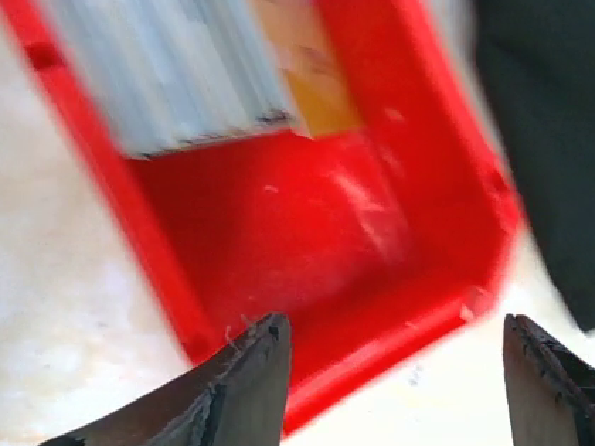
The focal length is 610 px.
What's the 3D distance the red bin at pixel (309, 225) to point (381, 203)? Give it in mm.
Just about 35 mm.
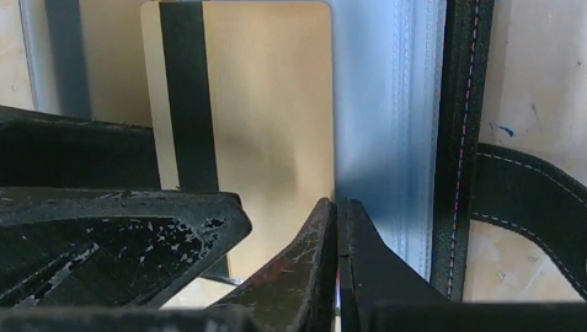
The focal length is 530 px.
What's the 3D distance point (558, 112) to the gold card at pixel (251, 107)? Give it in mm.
Just about 81 mm.
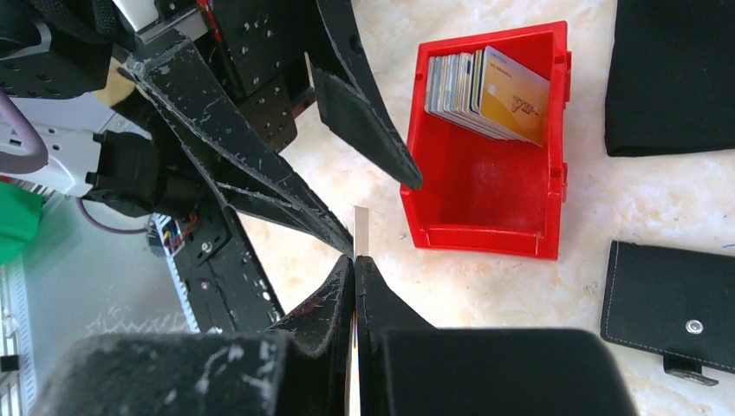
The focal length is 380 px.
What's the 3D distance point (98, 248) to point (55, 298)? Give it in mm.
Just about 131 mm.
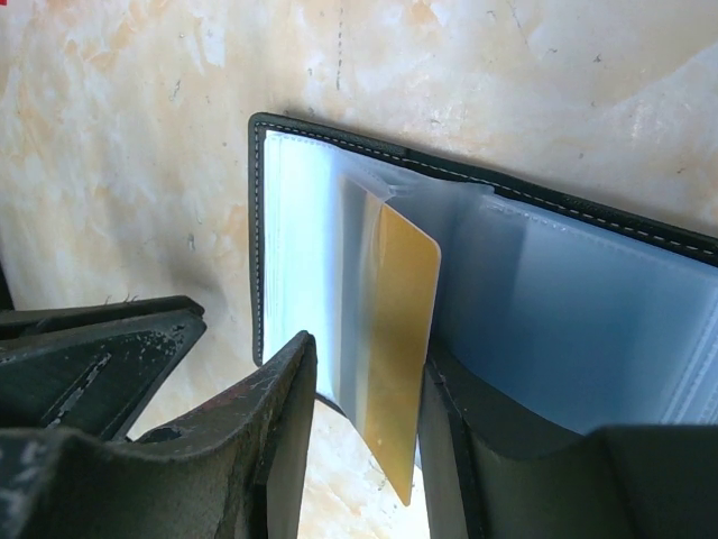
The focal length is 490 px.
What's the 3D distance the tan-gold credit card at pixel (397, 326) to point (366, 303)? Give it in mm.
Just about 16 mm.
